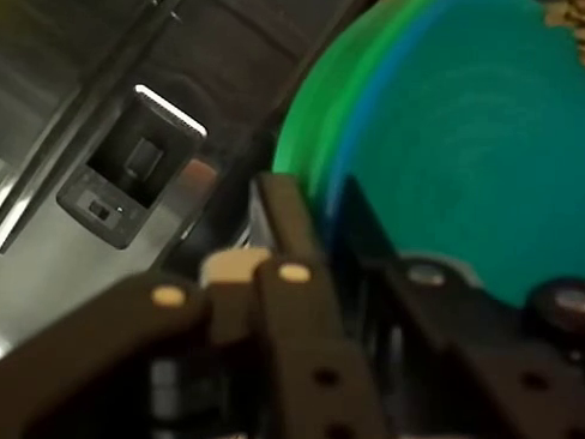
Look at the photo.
[INFO] the blue bowl @ <500, 197> to the spot at pixel <360, 76> dist: 7.9 centimeters
[INFO] the blue bowl @ <500, 197> camera depth: 22.7 centimeters
[INFO] depth of the spot at pixel <306, 164>: 16.7 centimeters
[INFO] lens-to-spot at pixel <303, 136> distance: 17.3 centimeters
[INFO] nearest to cam (the spot at pixel <7, 295>|the spot at pixel <360, 76>): the spot at pixel <360, 76>
[INFO] the spot at pixel <130, 260> vs the spot at pixel <409, 17> farther: the spot at pixel <130, 260>
[INFO] depth at the spot at pixel <251, 52>: 232.9 centimeters
